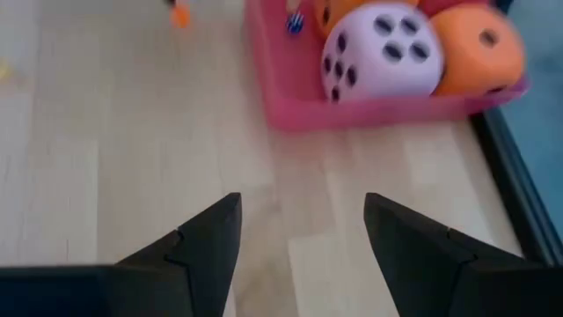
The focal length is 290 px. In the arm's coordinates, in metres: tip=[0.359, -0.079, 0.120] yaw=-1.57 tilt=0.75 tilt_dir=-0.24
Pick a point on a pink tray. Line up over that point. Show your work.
Pink tray: at (300, 111)
Spot straight below the gripper: (256, 238)
Offset right in the picture ≈ 0.026 m
Offset up in the picture ≈ 0.095 m
Picture right, in the arm's axes = (cos(yaw), sin(yaw)) = (cos(-1.57), sin(-1.57)) = (0.001, -1.000)
Picture up, in the arm's axes = (-sin(yaw), cos(yaw)) = (1.000, 0.001)
Move = offset right · picture right + offset up · picture up = 0.026 · (0.001, -1.000) + 0.095 · (1.000, 0.001) = (0.095, -0.026) m
Goal = tip + move = (0.359, -0.079) + (0.095, -0.026) = (0.454, -0.105) m
Length of the move = √(0.095² + (-0.026)²) = 0.098 m
Lined up before the move (within 0.02 m)? 0.098 ≥ 0.02, so no
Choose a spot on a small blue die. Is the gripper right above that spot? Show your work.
Small blue die: at (294, 25)
Spot straight below the gripper: (256, 238)
Offset right in the picture ≈ 0.032 m
Offset up in the picture ≈ 0.220 m
Picture right, in the arm's axes = (cos(yaw), sin(yaw)) = (cos(-1.57), sin(-1.57)) = (0.001, -1.000)
Picture up, in the arm's axes = (-sin(yaw), cos(yaw)) = (1.000, 0.001)
Move = offset right · picture right + offset up · picture up = 0.032 · (0.001, -1.000) + 0.220 · (1.000, 0.001) = (0.220, -0.032) m
Goal = tip + move = (0.359, -0.079) + (0.220, -0.032) = (0.579, -0.111) m
Length of the move = √(0.220² + (-0.032)²) = 0.222 m
Lined up (within 0.02 m)? 0.222 ≥ 0.02, so no
